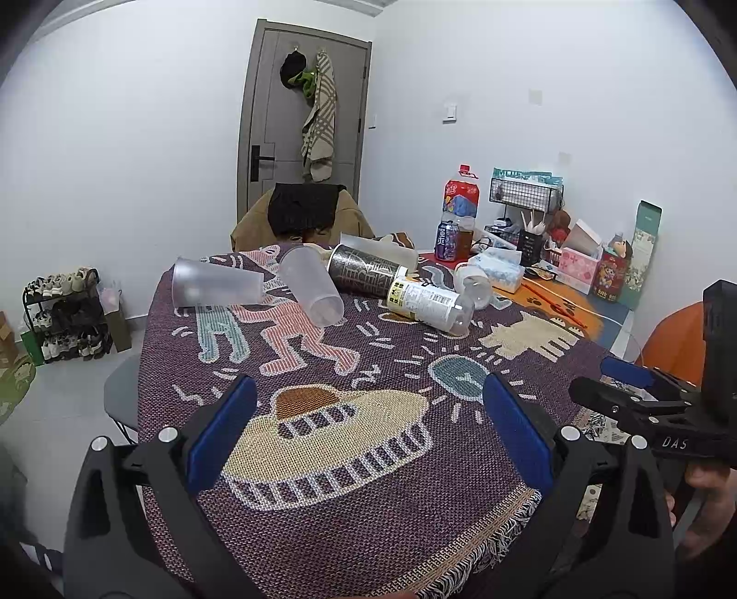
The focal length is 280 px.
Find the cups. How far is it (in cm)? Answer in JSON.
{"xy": [311, 286], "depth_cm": 42.2}
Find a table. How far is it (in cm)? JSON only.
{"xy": [460, 507], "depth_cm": 17.4}
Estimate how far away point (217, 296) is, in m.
0.421
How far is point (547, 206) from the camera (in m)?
0.790
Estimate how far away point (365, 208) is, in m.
2.038
